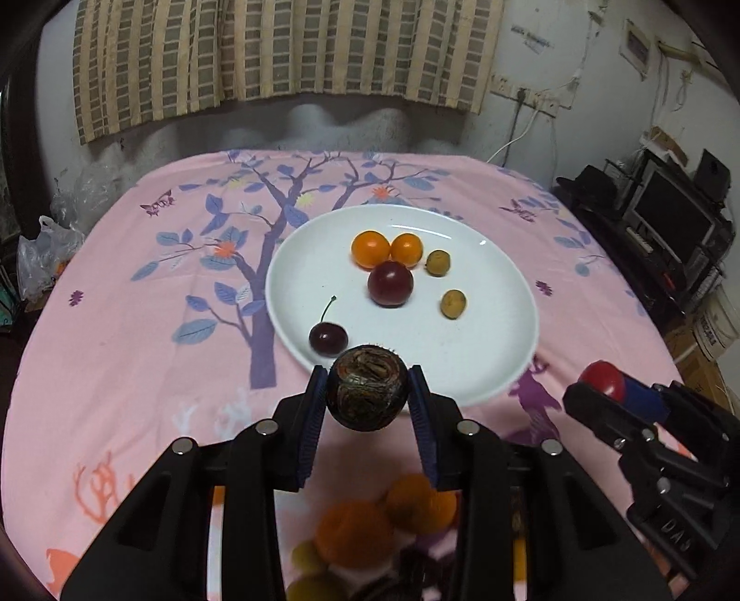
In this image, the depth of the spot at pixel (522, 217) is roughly 426 mm.
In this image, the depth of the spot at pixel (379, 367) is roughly 112 mm.
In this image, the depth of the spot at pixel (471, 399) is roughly 179 mm.
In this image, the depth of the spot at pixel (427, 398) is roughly 95 mm.
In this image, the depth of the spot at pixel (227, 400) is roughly 190 mm.
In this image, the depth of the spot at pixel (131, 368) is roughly 185 mm.
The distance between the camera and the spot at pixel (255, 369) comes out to 213 mm.
